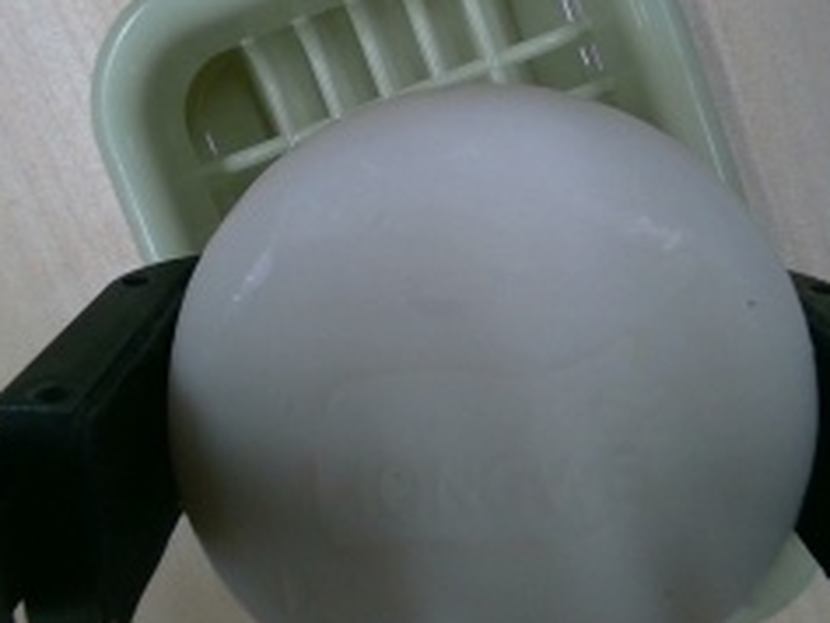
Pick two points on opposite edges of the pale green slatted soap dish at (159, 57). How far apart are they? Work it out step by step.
Physical span ≈ 8.1 cm
Opposite edges: (95, 82), (676, 8)
Span in the image = √((676 - 95)² + (82 - 8)²) = 586 px
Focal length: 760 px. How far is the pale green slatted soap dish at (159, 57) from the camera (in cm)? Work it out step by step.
Depth = focal length × physical span / span in the image = 760 × 8.1 / 586 = 10.5 cm
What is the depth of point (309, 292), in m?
0.068
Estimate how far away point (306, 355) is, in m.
0.068
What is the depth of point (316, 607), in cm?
7.2
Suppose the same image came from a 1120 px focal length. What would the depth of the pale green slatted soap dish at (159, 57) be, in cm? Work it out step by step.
Depth = focal length × physical span / span in the image = 1120 × 8.1 / 586 = 15.5 cm
